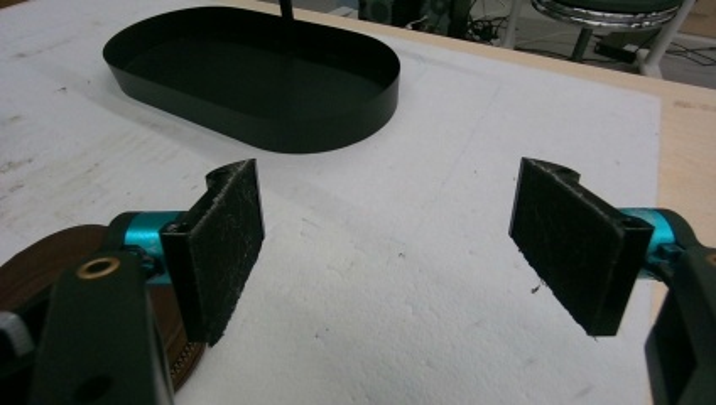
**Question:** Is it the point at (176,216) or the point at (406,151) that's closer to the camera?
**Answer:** Looks like the point at (176,216).

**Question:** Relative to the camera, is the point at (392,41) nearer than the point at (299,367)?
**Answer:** no

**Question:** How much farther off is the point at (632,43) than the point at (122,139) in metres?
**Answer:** About 1.335 metres.

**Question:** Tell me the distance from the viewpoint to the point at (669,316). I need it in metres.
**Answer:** Somewhere near 0.071 metres.

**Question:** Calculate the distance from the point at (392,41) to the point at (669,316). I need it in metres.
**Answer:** Estimated: 0.392 metres.

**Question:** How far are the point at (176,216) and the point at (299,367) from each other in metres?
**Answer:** 0.104 metres

